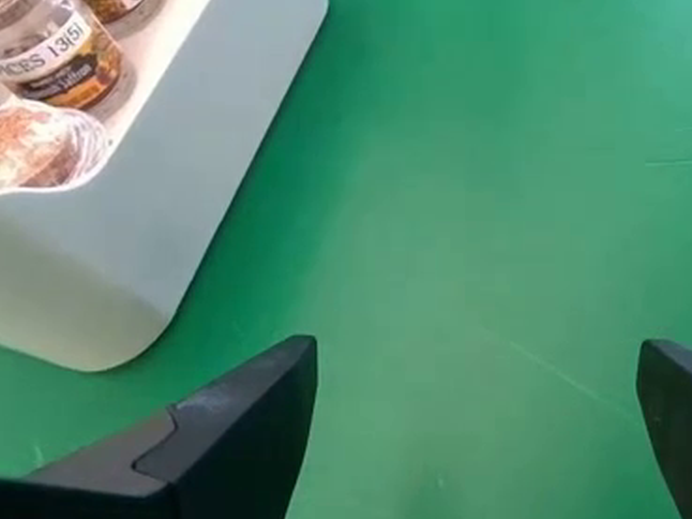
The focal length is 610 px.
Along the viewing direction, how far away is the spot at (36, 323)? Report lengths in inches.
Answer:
6.4 in.
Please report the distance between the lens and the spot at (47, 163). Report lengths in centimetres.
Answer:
15.2 cm.
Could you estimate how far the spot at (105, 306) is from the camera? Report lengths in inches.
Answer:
6.6 in.
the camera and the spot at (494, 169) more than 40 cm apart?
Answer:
No.
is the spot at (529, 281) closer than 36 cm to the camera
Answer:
Yes.
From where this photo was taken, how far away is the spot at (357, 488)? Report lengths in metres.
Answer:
0.155 m.
